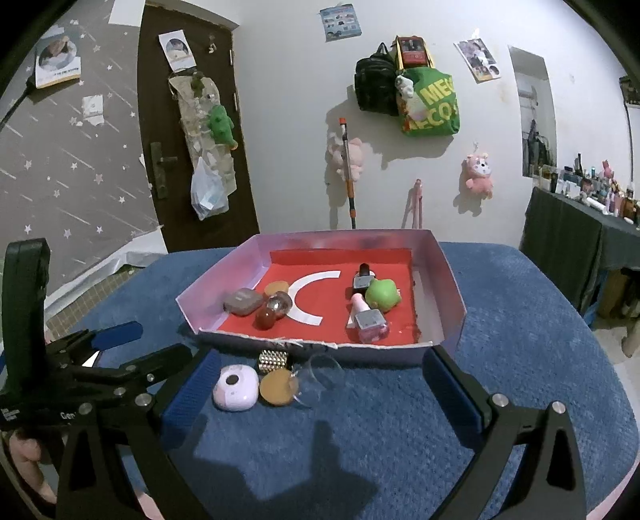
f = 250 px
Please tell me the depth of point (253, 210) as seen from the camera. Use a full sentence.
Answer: The camera is separated from point (253, 210) by 62.5 in.
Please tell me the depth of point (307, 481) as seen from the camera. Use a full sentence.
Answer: The camera is separated from point (307, 481) by 5.4 in.
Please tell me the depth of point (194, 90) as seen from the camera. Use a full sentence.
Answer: The camera is separated from point (194, 90) by 33.6 in.
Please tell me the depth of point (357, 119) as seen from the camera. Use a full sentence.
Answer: The camera is separated from point (357, 119) by 45.5 in.
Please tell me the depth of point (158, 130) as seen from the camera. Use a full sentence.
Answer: The camera is separated from point (158, 130) by 29.5 in.
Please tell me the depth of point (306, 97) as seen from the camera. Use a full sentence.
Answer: The camera is separated from point (306, 97) by 45.3 in.
